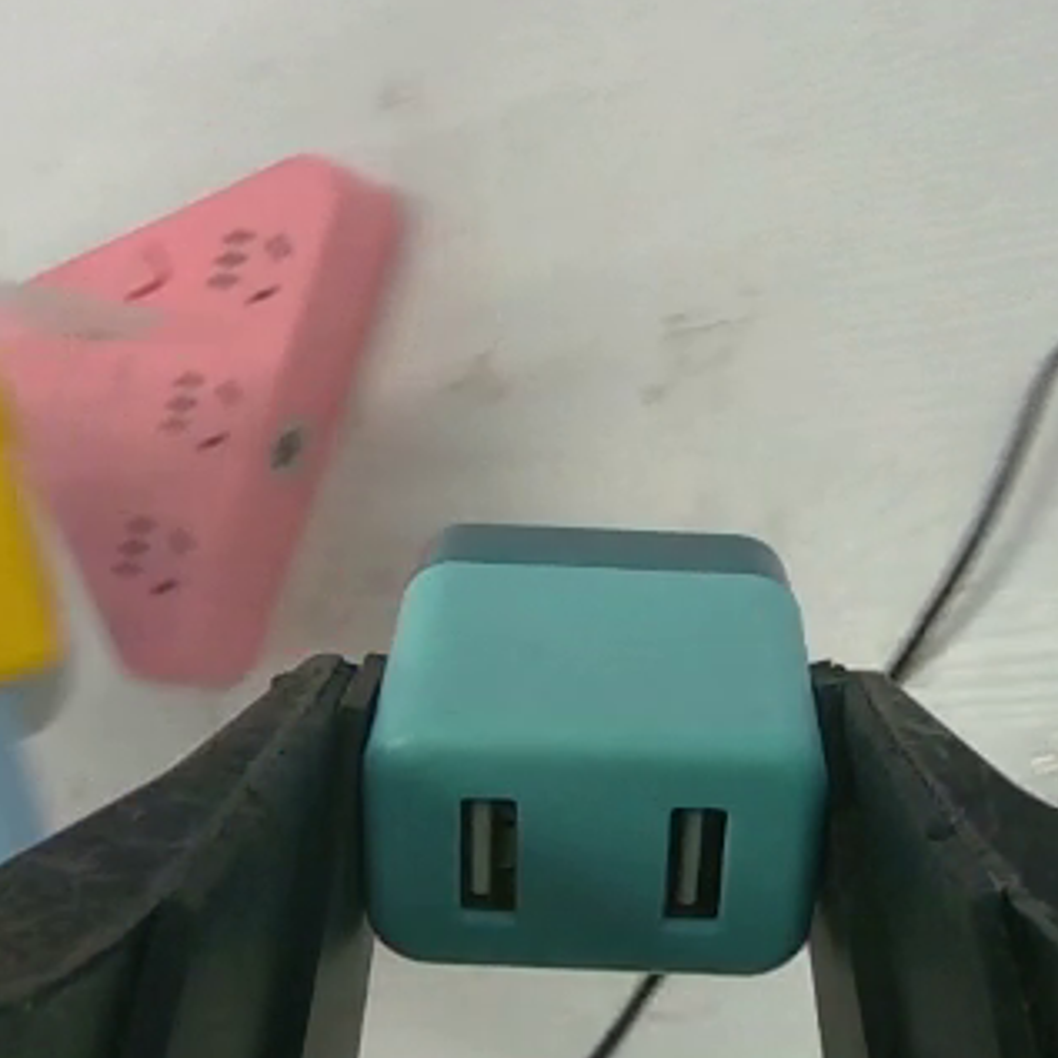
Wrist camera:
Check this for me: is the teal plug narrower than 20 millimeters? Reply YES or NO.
NO
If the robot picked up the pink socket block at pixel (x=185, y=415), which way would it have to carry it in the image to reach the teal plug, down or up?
Down
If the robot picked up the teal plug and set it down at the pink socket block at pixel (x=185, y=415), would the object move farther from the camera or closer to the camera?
Farther
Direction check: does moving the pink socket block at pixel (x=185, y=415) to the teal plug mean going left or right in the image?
Right
